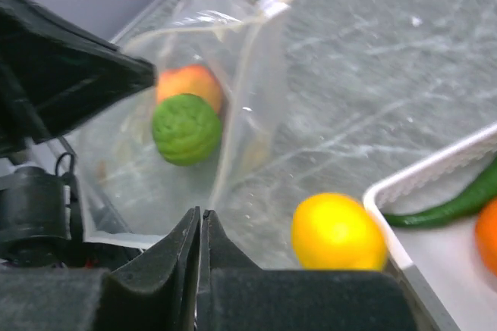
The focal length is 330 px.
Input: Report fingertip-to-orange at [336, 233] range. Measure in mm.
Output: 117 millimetres
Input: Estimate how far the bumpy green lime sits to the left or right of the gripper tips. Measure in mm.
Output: left by 21 millimetres
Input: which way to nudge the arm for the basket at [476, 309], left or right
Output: right
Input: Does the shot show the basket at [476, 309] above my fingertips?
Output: no
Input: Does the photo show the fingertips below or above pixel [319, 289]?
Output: above
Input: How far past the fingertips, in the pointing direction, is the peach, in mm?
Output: 240 millimetres
